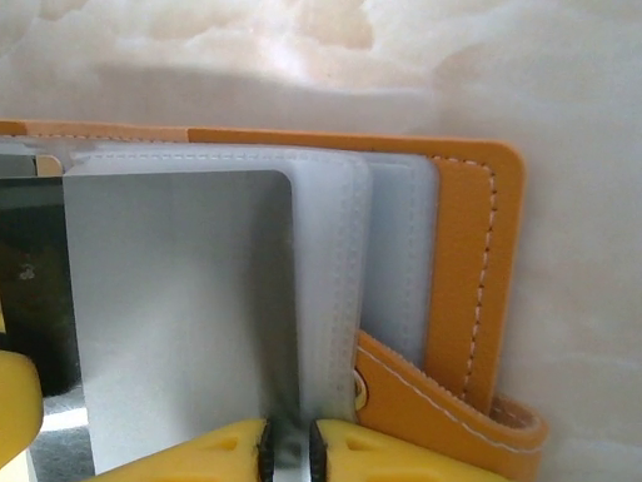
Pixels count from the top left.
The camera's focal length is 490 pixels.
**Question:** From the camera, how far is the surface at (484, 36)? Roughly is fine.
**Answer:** About 8 cm.

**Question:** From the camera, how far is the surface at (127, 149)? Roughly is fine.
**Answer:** About 9 cm.

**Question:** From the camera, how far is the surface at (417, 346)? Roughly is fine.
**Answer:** About 8 cm.

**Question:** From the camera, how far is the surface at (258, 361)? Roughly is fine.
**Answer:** About 9 cm.

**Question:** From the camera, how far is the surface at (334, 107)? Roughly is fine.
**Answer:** About 9 cm.

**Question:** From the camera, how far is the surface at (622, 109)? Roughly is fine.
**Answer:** About 7 cm.

